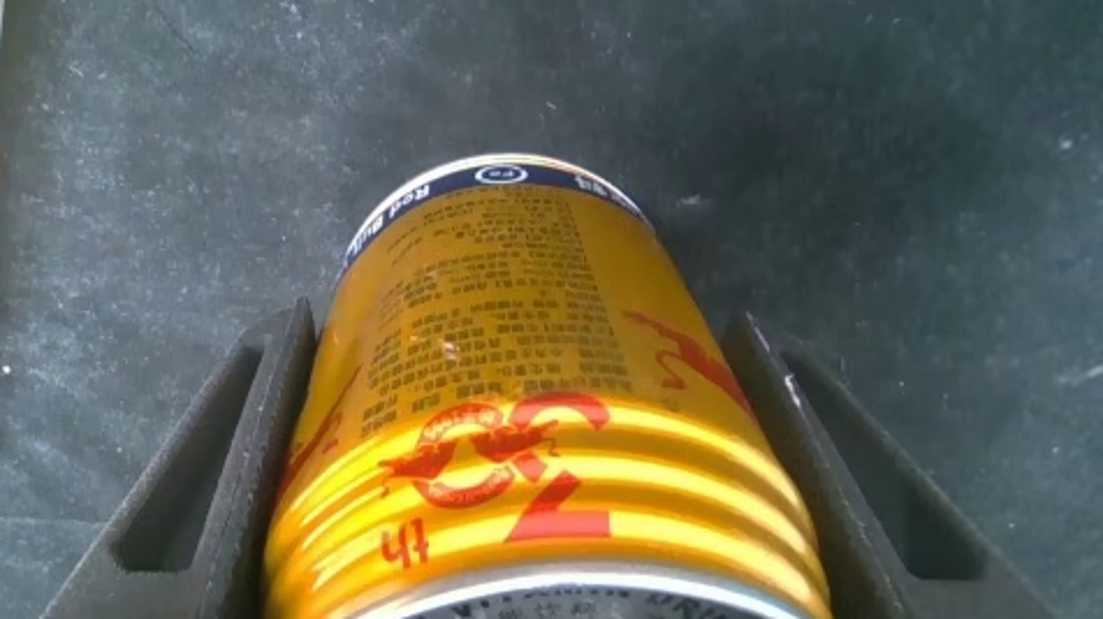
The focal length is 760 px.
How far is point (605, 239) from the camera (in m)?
0.11
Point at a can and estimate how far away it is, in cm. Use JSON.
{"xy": [550, 613], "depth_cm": 7.4}
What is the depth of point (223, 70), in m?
0.12
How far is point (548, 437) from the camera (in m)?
0.08
